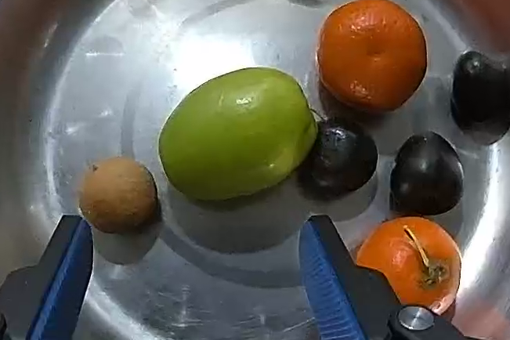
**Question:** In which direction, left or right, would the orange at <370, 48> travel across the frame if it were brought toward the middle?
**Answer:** Left.

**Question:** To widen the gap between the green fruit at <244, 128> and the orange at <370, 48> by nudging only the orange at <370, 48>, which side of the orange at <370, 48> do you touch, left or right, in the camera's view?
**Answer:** Left.

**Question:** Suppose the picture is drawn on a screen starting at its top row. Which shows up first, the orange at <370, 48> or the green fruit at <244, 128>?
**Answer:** The orange.

